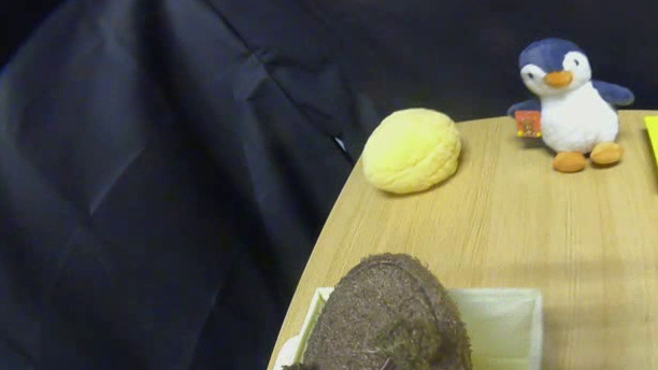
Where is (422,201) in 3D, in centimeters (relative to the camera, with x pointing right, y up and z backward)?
(15.4, -3.1, -57.5)

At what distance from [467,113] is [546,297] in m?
0.622

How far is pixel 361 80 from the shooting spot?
3.044 feet

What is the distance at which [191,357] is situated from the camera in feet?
2.217

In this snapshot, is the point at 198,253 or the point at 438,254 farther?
the point at 198,253

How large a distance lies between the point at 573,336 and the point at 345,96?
89.5cm

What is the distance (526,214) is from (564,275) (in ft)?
0.421

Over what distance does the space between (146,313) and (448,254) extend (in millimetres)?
647

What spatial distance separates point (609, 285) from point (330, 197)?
89.7 cm

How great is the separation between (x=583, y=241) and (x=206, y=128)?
0.904 meters

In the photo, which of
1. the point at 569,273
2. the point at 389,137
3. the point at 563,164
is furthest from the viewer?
the point at 389,137

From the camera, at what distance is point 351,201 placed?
687mm

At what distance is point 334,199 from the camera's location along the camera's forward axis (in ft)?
3.698

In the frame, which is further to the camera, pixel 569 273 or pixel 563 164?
pixel 563 164

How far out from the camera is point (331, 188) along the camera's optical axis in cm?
112.0

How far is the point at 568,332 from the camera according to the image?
27.6cm

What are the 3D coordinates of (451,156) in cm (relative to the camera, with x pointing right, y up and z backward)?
(19.1, 5.7, -54.7)

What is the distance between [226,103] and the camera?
0.930m

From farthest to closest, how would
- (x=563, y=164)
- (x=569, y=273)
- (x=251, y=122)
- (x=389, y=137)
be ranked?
(x=251, y=122), (x=389, y=137), (x=563, y=164), (x=569, y=273)

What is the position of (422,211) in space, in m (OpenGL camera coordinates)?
(0.150, -0.048, -0.556)

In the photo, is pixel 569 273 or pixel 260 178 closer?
pixel 569 273

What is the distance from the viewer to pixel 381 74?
87.9cm

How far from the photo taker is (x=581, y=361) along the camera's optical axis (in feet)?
0.796
